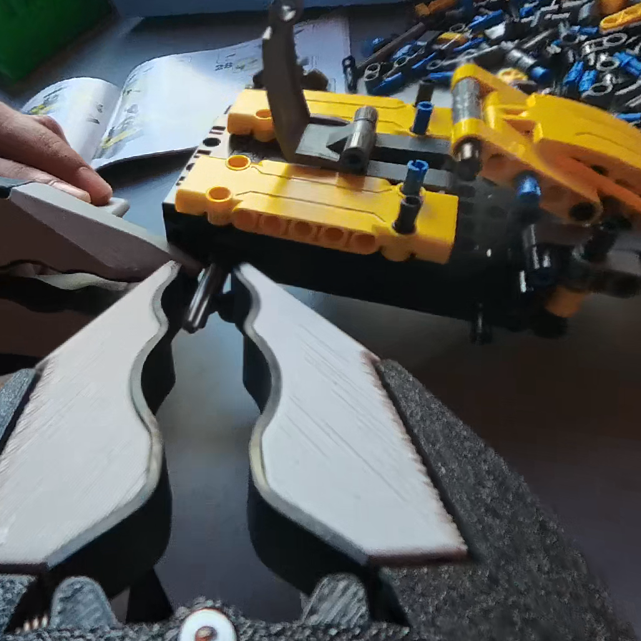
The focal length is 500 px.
the point at 264,484 depth (from camera) (inches):
3
closer to camera (the instruction booklet at 125,115 vs the thin black pin at 200,297):
thin black pin
the point at 53,415/the yellow-and-black brick model at 346,200 farther from lens:
yellow-and-black brick model at 346,200
